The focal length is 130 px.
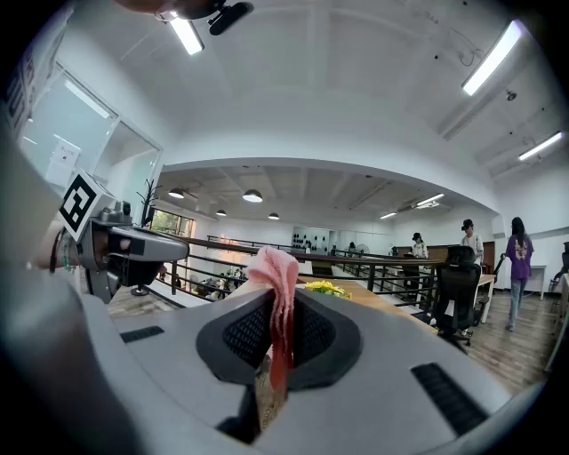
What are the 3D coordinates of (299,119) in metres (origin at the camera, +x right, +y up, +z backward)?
(0.221, 1.589, -1.735)

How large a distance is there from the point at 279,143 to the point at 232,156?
690 mm

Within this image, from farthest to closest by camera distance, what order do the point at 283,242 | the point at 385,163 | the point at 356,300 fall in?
1. the point at 283,242
2. the point at 385,163
3. the point at 356,300

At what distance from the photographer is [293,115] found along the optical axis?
68.94 inches

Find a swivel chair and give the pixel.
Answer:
[455, 294]

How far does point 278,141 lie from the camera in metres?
1.699

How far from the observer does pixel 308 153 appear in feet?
5.339

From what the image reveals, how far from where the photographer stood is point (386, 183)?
379.1cm

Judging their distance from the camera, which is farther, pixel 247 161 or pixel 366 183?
pixel 366 183

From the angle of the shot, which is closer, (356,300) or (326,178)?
(356,300)

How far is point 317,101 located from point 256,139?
4.132ft

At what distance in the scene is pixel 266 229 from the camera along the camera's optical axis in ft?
23.102

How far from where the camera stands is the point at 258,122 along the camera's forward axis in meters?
1.793

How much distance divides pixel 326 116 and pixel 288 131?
2.202 ft

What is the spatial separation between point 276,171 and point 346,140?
10.679 feet

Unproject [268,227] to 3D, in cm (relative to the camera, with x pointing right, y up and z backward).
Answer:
(-82.4, -14.3, -704.8)

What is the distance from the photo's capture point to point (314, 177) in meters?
4.604

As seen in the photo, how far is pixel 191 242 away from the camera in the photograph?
161.8 centimetres
